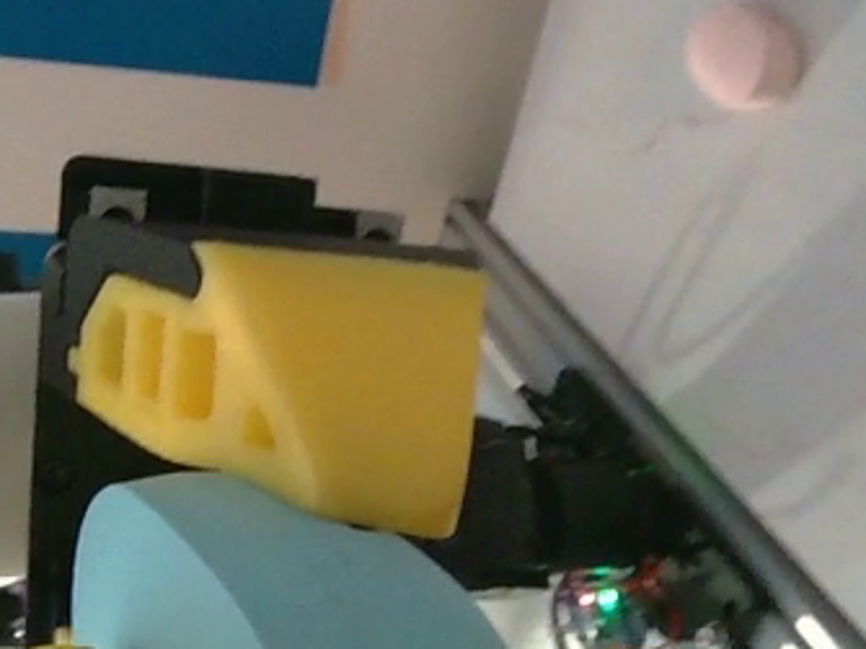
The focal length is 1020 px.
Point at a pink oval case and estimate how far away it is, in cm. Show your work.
Location: (743, 53)
Edges: (719, 5), (770, 107)
Apparent size = sqrt((770 - 719)**2 + (107 - 5)**2) = 114 px
True size ~ 5.4 cm
Distance from the camera = focal length * true size / apparent size = 1020 * 5.4 / 114 = 48.3 cm
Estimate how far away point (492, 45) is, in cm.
73.2
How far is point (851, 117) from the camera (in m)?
0.426
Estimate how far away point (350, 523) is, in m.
0.098
